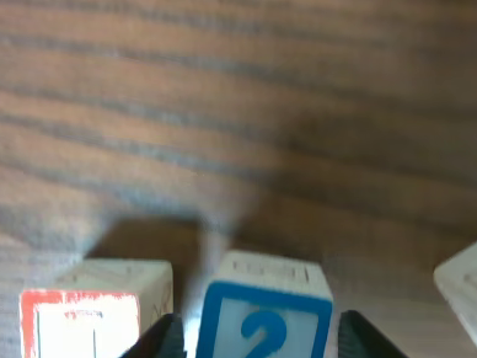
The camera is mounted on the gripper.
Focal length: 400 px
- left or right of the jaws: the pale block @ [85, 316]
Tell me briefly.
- Left, that's it.
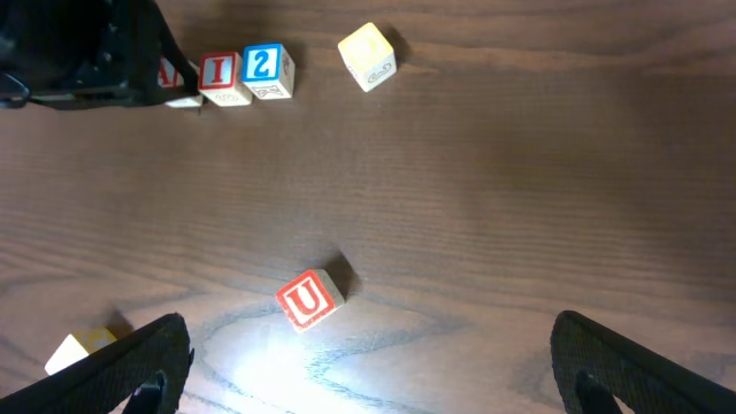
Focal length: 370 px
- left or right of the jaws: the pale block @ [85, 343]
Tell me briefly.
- Left, that's it.
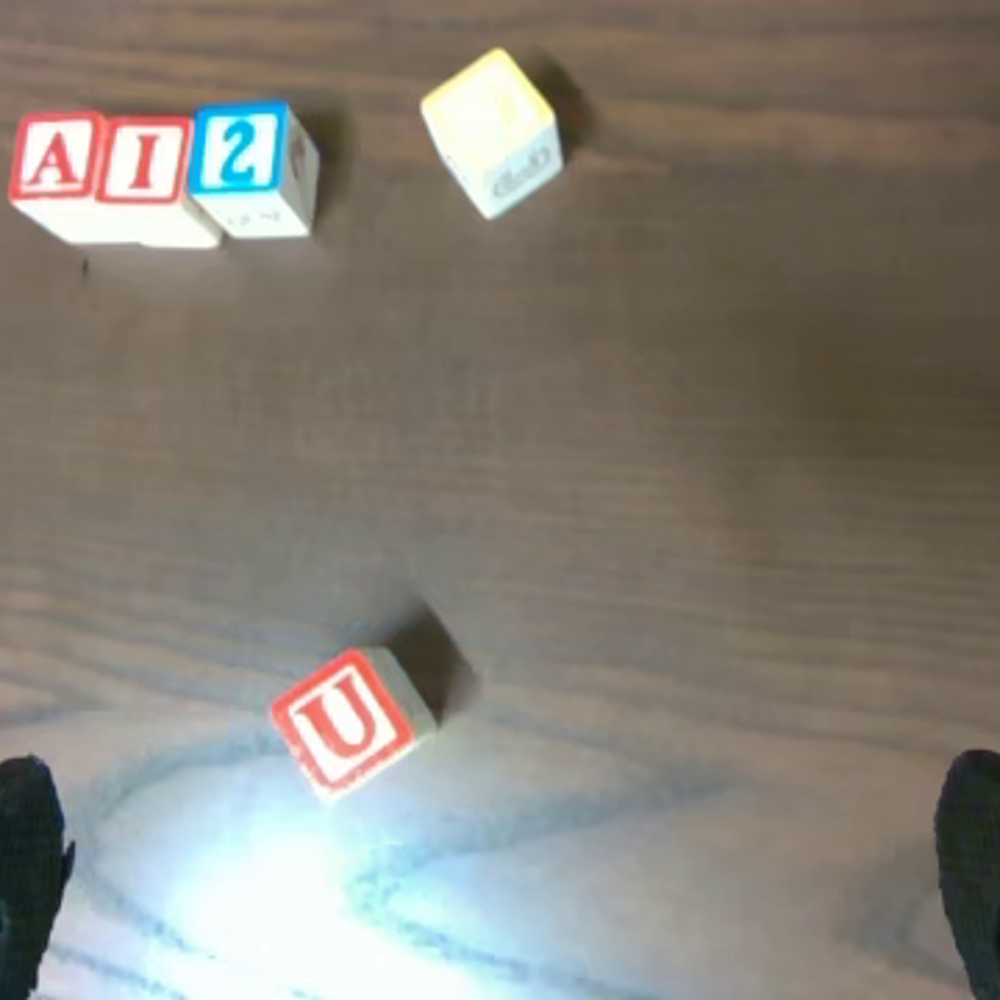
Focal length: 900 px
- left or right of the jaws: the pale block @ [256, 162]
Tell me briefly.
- Left, that's it.
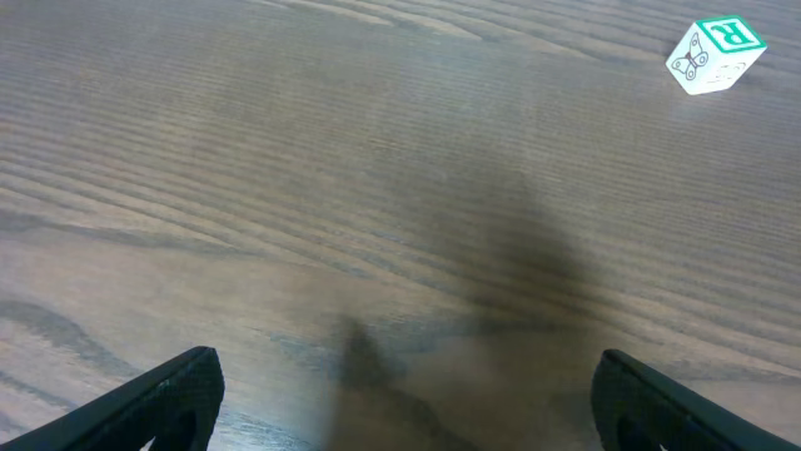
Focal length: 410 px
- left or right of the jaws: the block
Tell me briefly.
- Right, that's it.
